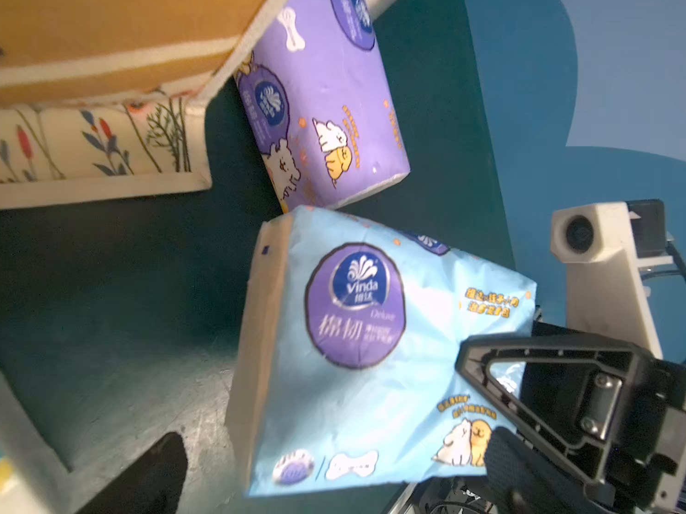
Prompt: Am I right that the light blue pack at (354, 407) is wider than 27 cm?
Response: No

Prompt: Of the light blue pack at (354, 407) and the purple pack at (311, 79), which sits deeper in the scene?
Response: purple pack

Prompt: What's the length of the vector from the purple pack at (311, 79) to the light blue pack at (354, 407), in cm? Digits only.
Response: 16.5

